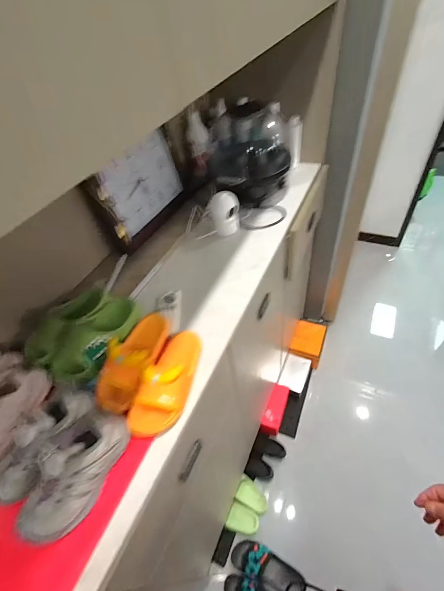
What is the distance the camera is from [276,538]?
174.4 centimetres

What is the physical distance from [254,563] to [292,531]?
0.862 metres

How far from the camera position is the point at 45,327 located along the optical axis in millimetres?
564

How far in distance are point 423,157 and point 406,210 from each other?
0.328 meters

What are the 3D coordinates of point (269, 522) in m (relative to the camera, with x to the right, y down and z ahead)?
(0.284, 1.357, 1.781)

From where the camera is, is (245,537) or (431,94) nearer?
(245,537)

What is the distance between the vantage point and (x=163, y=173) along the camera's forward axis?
0.811m

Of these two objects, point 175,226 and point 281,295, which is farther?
point 281,295

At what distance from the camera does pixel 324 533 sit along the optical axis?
5.456 ft

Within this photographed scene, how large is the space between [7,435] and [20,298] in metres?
0.401

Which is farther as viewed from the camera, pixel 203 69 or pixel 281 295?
pixel 281 295

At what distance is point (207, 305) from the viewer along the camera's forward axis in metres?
0.670

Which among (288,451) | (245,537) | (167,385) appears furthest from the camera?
(288,451)

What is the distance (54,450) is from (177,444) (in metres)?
0.177

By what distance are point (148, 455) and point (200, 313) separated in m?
0.290

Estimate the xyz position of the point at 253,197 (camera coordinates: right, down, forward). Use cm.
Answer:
(9.1, -28.1, 85.2)

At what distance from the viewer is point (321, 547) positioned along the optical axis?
1638 millimetres

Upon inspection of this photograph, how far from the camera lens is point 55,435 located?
0.429 m

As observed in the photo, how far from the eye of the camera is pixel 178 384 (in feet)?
1.603

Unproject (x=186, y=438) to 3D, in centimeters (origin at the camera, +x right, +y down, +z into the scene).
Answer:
(-6.2, 24.4, 51.0)

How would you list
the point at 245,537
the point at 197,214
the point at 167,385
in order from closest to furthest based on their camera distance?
the point at 167,385 < the point at 197,214 < the point at 245,537

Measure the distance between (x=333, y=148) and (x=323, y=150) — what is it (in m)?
0.104

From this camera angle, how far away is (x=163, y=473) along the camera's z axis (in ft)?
1.503
